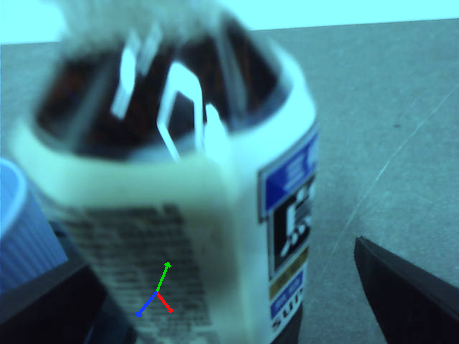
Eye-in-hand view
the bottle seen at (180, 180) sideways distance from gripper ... left: 0.5 inches
